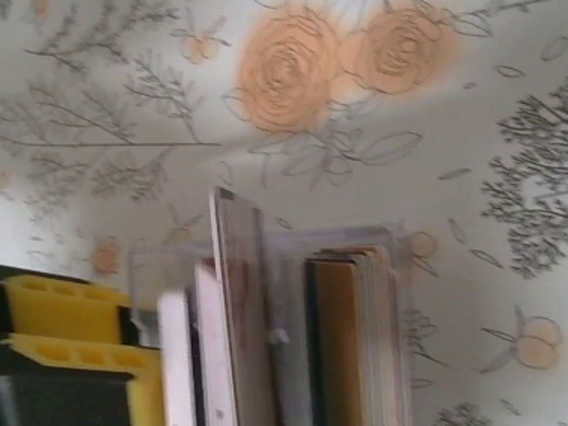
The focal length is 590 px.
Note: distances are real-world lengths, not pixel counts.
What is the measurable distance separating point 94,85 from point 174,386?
0.161m

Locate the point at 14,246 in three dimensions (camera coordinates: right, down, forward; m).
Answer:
(-0.143, 0.018, 0.301)

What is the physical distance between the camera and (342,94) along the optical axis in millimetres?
202

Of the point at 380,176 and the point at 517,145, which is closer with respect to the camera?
the point at 517,145

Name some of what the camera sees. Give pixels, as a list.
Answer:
- stand [323, 250]

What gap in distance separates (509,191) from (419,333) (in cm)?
5.0

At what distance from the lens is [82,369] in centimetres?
15.7

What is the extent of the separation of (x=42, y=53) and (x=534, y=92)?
227 mm

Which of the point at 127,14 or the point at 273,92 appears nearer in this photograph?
the point at 273,92

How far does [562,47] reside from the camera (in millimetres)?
167

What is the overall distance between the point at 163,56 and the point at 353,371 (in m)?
0.155

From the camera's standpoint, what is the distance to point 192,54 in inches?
9.32

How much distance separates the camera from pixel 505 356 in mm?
173

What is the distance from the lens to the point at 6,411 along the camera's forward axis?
14.3cm

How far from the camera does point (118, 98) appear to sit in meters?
0.259

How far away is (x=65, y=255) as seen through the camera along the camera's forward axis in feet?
0.914

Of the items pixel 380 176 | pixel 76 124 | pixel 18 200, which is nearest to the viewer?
pixel 380 176

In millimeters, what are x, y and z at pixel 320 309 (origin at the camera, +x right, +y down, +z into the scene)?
(10, 26, 159)
